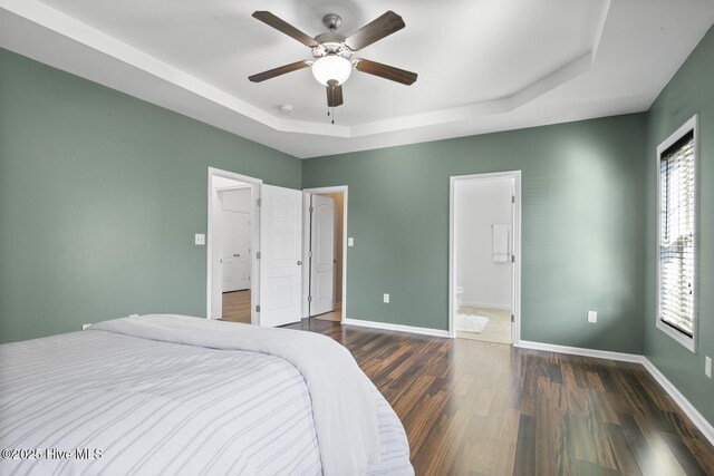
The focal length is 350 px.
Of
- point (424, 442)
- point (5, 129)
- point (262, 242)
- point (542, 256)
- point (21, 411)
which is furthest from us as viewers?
point (262, 242)

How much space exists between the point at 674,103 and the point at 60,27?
4.59 metres

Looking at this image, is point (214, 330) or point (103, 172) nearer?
point (214, 330)

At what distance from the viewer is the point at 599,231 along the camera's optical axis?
147 inches

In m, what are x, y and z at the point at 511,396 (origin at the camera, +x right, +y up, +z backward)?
(1.21, -1.24, -2.74)

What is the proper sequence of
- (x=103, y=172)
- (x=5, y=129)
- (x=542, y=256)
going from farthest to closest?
(x=542, y=256)
(x=103, y=172)
(x=5, y=129)

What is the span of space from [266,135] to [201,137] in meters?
0.82

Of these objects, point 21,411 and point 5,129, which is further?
point 5,129

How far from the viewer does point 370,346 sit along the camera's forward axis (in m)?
4.10

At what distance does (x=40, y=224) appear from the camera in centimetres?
269

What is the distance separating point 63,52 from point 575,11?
12.0 ft

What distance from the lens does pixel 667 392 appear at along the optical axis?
2.78 m

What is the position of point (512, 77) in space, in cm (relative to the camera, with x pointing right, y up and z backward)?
(144, 149, -324)

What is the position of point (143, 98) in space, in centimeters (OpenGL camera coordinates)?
(-208, 136, -341)

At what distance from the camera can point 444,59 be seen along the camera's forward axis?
295cm

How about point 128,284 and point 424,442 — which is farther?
point 128,284

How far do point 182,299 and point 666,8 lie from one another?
4531 millimetres

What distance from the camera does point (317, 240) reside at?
229 inches

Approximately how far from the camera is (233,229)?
26.3 ft

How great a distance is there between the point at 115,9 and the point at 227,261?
19.8 feet

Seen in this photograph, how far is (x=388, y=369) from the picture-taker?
130 inches

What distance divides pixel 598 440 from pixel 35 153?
4381 millimetres

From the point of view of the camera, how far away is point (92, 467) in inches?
31.4
